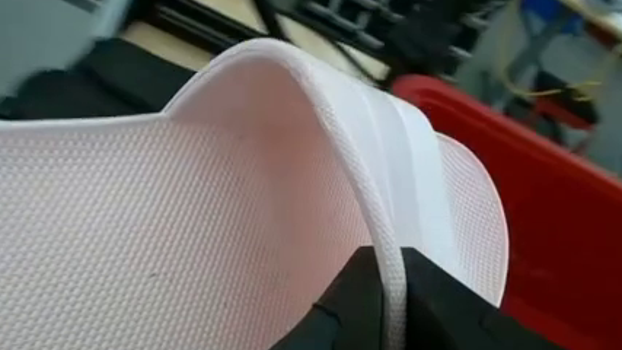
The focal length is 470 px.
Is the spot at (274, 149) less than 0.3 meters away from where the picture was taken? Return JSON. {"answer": true}
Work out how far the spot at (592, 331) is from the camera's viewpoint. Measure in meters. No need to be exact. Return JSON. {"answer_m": 0.54}
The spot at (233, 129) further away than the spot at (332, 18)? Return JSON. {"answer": false}
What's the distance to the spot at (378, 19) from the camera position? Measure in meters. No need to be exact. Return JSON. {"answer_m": 2.16}
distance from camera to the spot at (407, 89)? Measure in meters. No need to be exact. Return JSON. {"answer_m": 0.40}
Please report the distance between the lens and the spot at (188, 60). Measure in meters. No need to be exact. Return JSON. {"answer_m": 0.61}
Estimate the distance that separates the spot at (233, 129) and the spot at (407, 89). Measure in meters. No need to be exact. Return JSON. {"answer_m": 0.27}
